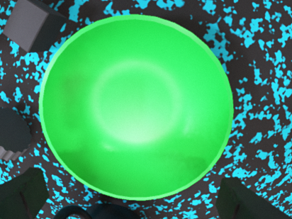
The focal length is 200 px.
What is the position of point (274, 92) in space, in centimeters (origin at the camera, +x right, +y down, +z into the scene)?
(11.5, -1.5, 15.0)

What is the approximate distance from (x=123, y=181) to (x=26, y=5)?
0.512 feet

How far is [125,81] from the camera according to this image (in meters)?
0.15

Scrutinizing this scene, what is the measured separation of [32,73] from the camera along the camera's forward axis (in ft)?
0.51

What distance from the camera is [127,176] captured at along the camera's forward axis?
0.16 meters

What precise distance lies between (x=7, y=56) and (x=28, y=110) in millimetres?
56

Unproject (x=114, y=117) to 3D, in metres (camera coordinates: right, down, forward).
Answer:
(-0.026, 0.006, 0.159)

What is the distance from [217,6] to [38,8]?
13.1 centimetres

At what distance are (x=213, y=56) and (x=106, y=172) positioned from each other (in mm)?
122

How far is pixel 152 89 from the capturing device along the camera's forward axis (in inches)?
5.92

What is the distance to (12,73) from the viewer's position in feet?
0.51

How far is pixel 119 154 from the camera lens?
0.544ft

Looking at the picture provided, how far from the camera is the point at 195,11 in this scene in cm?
13.4

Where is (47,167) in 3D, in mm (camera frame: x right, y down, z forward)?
(-103, 60, 184)

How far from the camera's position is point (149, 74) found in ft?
0.48

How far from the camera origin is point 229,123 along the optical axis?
0.411 feet

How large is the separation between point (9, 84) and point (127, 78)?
119 mm

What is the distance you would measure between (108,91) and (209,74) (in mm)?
77
